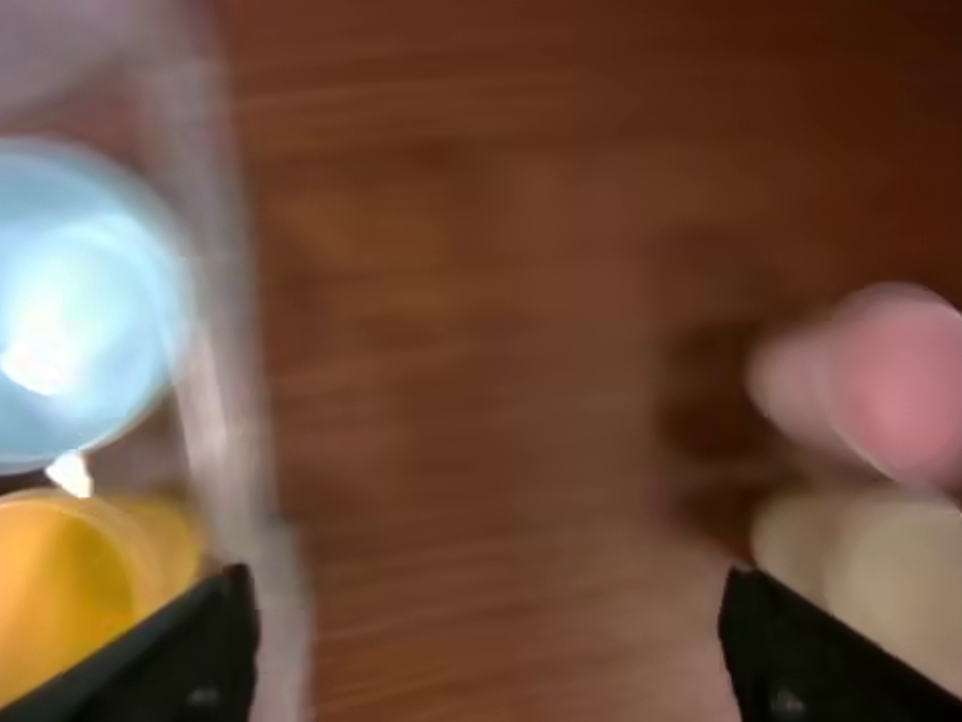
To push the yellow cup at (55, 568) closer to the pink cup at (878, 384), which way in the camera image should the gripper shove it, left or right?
Right
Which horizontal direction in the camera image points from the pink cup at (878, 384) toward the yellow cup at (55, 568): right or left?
Left
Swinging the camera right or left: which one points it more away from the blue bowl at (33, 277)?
Right
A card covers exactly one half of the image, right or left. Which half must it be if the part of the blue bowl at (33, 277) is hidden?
Left
